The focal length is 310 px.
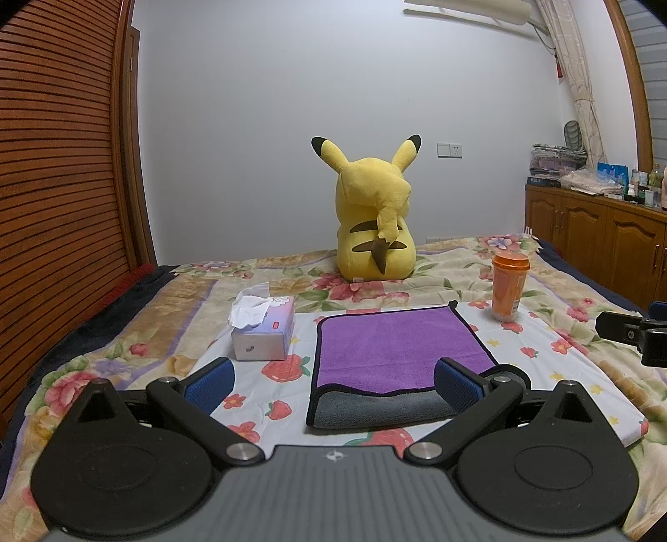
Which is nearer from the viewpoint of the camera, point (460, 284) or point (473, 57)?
point (460, 284)

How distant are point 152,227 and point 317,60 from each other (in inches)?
59.11

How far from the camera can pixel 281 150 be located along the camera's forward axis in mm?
1678

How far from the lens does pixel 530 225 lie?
71.67 inches

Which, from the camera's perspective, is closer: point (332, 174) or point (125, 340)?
point (125, 340)

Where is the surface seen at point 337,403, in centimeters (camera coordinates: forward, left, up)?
(35.9, 0.0, -14.0)

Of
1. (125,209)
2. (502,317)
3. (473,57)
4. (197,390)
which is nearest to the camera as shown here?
(197,390)

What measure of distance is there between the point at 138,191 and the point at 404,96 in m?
1.745

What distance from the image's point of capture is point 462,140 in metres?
1.687

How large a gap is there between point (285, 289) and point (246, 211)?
1098 millimetres

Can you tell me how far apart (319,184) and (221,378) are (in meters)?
1.765

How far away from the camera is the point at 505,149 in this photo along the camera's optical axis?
1690 mm

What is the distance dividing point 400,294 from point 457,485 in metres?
0.755

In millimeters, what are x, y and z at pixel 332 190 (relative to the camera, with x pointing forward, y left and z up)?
(1780, 27, 577)

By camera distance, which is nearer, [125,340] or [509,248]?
[125,340]

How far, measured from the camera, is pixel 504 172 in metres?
1.753

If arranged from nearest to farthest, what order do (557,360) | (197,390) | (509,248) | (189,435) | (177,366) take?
(189,435) < (197,390) < (557,360) < (177,366) < (509,248)

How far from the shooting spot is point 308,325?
2.062 feet

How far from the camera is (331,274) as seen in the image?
981 mm

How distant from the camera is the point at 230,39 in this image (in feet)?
4.535

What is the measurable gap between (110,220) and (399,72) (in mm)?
1728

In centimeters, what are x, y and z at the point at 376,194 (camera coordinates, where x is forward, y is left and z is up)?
(79.3, -10.5, 24.8)

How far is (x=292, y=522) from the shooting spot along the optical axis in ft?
0.130
